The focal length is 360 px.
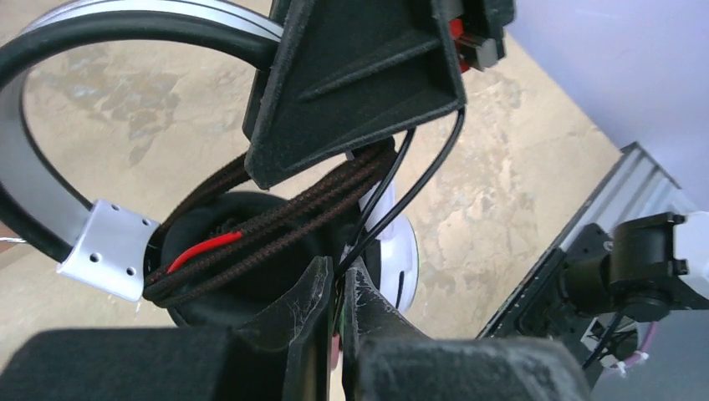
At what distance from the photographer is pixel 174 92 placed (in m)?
0.392

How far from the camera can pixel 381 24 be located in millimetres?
114

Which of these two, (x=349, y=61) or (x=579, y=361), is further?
(x=579, y=361)

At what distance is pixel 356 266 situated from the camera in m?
0.127

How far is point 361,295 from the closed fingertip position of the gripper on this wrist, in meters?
0.051

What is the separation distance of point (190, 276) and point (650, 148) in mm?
680

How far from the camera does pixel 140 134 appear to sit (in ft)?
1.199

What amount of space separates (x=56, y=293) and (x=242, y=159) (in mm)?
252

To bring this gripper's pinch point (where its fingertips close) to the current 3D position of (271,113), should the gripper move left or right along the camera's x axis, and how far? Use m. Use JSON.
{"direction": "left", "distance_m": 0.022}

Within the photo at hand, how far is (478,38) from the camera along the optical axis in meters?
0.117

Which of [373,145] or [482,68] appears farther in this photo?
[373,145]

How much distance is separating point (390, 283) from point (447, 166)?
31.6 centimetres

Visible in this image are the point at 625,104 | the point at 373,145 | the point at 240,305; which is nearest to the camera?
the point at 373,145

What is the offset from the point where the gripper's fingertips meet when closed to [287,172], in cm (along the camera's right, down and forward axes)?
(-1.9, -3.7, -1.4)

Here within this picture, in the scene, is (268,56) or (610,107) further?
(610,107)

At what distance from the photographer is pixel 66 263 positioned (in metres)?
0.147

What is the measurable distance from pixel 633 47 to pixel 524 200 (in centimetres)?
27.3

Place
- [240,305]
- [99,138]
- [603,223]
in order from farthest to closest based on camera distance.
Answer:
[603,223], [99,138], [240,305]

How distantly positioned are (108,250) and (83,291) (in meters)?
0.200

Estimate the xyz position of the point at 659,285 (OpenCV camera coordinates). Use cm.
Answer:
(26.3, 7.2, 31.2)

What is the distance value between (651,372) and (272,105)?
55.0 cm

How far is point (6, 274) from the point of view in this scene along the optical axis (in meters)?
0.295

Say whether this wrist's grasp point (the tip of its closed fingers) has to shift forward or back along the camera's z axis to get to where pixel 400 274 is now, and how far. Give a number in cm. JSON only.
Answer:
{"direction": "forward", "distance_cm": 3.0}

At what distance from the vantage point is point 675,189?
0.559 metres

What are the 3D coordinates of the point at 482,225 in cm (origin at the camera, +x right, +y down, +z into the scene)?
(15.1, 2.7, 44.5)

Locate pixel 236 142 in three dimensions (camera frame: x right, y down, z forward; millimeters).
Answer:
(-136, -67, 393)

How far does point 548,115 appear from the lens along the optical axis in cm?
55.0
